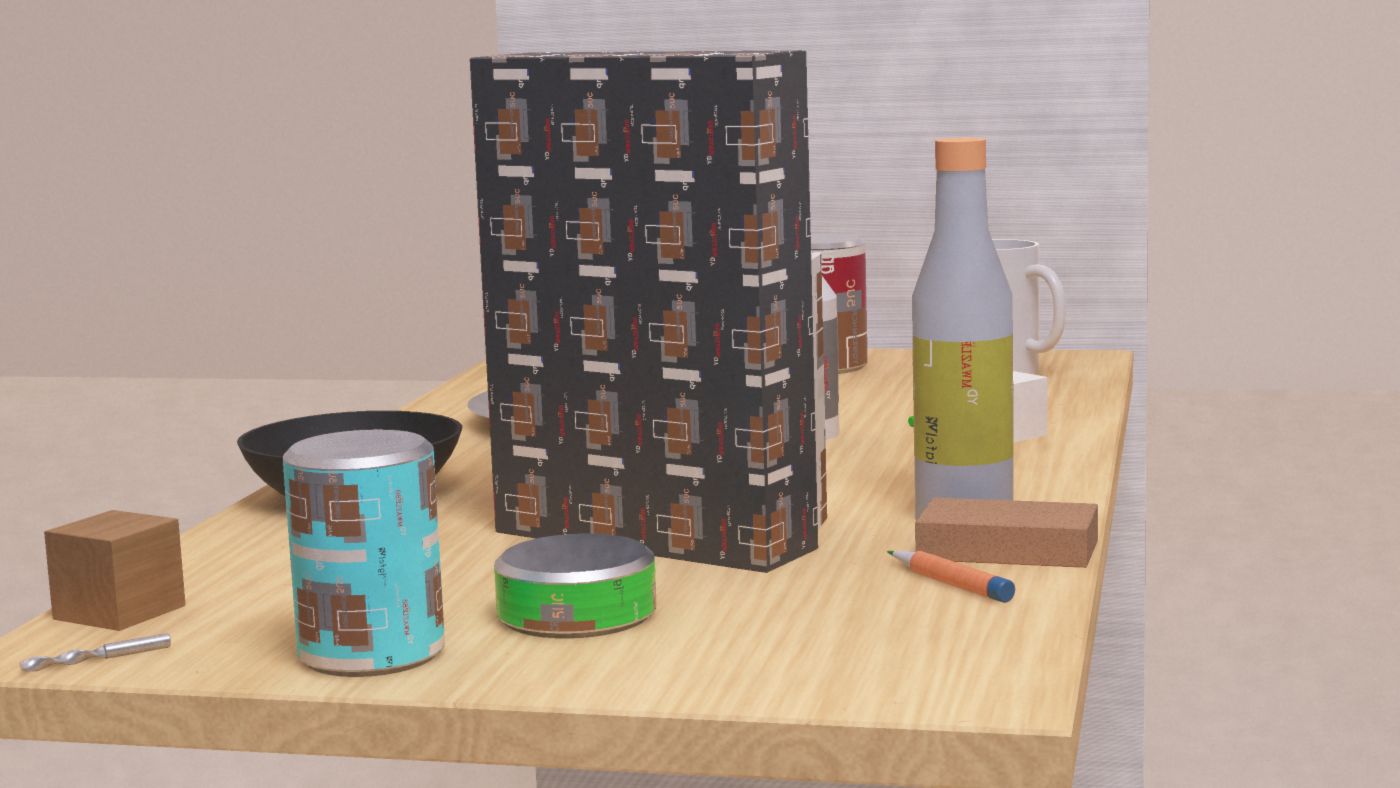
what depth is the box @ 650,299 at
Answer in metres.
1.21 m.
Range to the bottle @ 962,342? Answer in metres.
1.26 m.
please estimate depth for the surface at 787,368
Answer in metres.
1.20 m.
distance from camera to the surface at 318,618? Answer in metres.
1.04 m.
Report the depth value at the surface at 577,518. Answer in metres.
1.27 m.
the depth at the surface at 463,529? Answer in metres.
1.32 m.
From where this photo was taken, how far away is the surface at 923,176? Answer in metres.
1.90 m.
